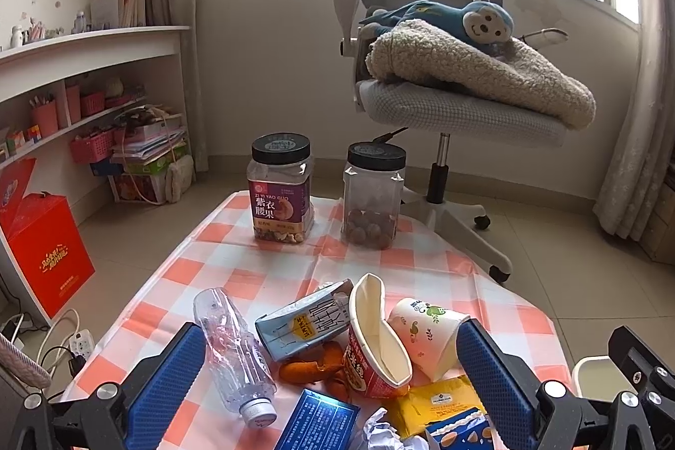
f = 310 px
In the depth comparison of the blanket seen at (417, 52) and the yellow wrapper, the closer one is the yellow wrapper.
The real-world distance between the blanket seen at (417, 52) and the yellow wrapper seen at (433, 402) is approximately 540 mm.
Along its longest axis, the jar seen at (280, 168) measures 183 mm.
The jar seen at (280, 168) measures 96 mm across.
